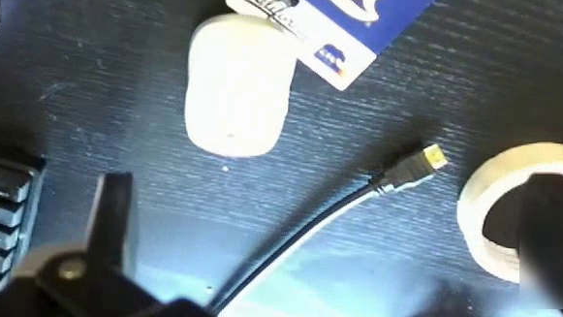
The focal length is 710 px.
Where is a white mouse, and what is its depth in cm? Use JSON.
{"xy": [245, 54], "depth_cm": 40.4}
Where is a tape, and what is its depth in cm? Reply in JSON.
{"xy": [542, 158], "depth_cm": 44.2}
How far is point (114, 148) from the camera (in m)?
0.472
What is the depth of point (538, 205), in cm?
15.5
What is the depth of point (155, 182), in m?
0.483
